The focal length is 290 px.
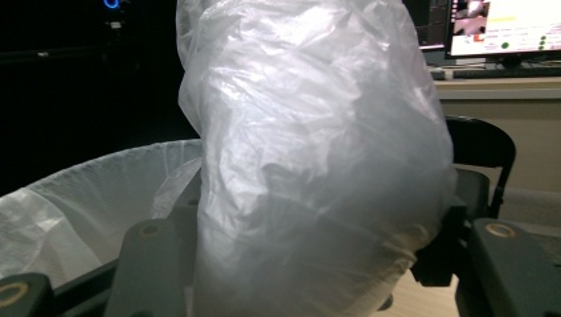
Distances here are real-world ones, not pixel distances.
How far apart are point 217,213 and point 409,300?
17.77 inches

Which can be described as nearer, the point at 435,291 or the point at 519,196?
the point at 435,291

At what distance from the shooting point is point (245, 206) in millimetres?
61

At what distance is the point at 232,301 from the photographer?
6.3 centimetres

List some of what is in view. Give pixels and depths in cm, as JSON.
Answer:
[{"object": "bin", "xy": [99, 192], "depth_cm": 31.1}, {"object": "bag", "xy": [310, 165], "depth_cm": 6.1}]

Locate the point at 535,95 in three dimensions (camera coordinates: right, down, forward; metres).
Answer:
(1.052, -0.258, 1.177)

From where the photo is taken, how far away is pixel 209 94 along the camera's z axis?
0.237 feet

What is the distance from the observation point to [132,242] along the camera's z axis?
0.208 ft

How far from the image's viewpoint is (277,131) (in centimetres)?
6.4

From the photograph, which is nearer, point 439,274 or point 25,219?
point 439,274

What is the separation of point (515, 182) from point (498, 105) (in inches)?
15.73

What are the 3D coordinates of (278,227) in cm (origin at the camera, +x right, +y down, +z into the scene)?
(0.0, 1.5, 6.1)

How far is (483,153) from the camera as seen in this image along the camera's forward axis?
2.716 feet

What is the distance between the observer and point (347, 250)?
6.4cm

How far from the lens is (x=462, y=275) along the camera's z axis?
0.245ft

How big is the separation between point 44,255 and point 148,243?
0.881 ft

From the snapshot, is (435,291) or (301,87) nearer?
(301,87)

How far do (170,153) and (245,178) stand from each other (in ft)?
0.994
